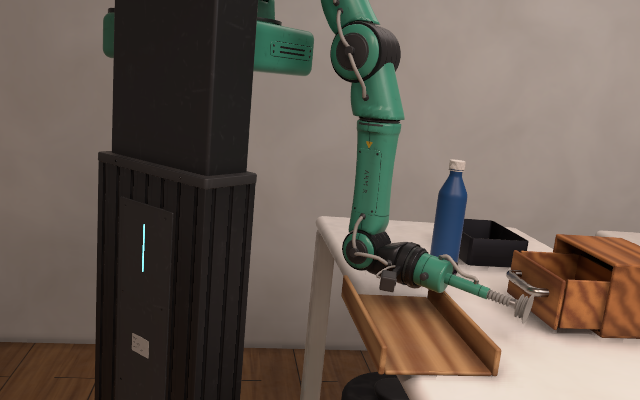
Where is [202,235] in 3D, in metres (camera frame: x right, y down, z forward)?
(-0.176, 0.053, 0.870)

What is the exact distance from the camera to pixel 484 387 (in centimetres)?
70.6

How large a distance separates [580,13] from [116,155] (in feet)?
6.35

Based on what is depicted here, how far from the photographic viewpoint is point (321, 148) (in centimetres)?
219.4

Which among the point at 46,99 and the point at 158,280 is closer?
the point at 158,280

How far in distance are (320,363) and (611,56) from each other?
5.505 feet

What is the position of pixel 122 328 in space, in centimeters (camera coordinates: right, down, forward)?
(-34.6, 22.5, 101.8)

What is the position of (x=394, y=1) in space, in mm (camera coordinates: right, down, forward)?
(271, -723, 2118)

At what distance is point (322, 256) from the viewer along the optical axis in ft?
4.95

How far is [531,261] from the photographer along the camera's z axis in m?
0.96

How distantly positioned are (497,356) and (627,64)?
2.00 metres

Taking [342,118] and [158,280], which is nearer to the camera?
[158,280]

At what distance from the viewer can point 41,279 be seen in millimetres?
2148

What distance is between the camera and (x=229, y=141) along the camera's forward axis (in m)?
0.90

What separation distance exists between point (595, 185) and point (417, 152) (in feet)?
2.55

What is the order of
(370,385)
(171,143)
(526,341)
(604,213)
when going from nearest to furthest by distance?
(526,341) < (171,143) < (370,385) < (604,213)

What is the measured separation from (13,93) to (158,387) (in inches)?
57.48

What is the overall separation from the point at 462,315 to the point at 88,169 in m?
1.65

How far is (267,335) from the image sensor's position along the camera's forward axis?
91.42 inches

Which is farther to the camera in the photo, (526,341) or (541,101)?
(541,101)

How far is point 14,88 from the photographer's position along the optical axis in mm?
1997

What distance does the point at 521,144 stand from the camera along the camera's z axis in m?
2.31

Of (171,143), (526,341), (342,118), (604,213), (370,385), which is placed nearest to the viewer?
(526,341)
